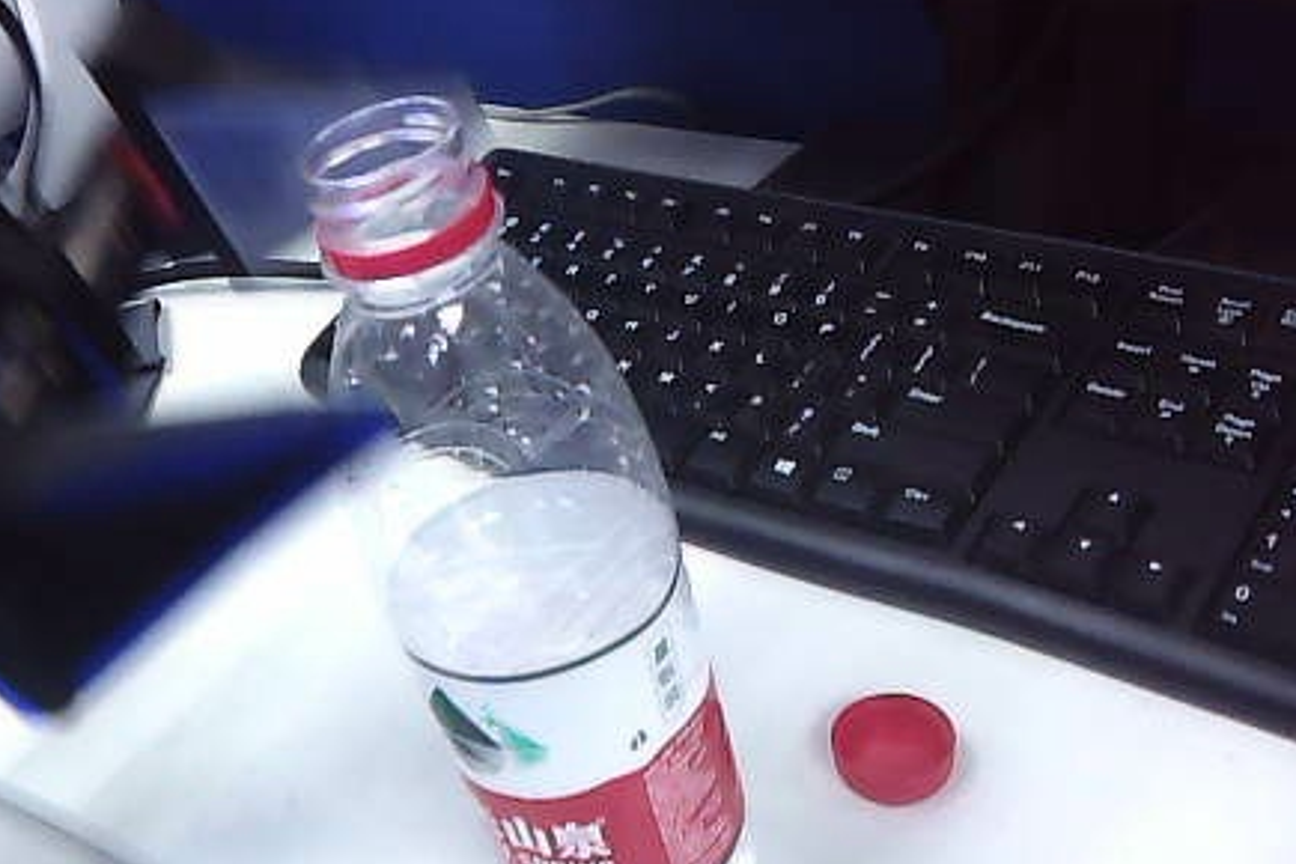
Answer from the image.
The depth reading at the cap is 14.7 inches.
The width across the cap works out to 1.3 inches.
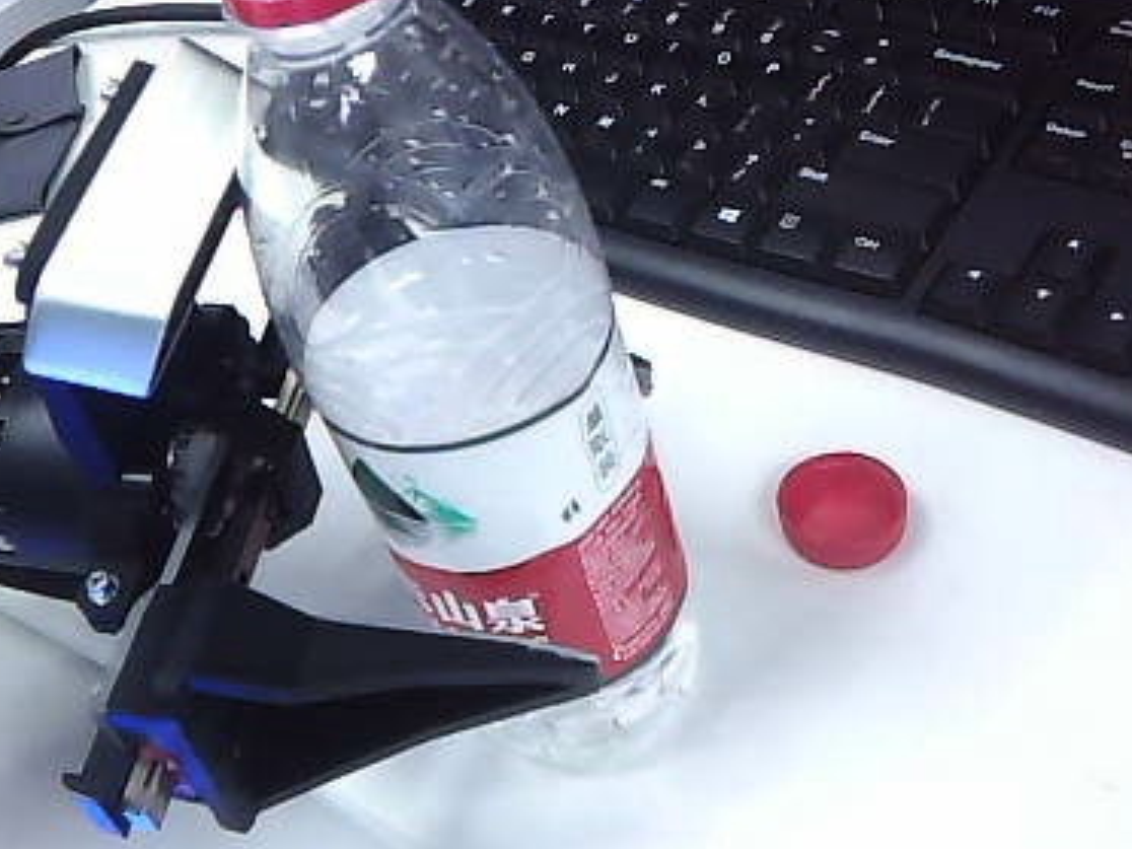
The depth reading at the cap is 14.3 inches.
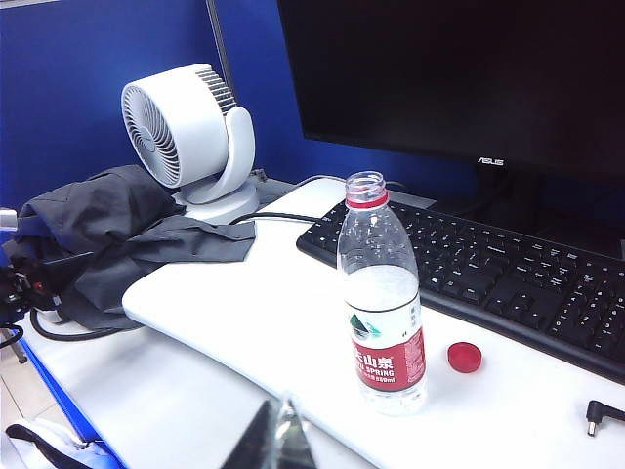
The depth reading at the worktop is 21.1 inches.
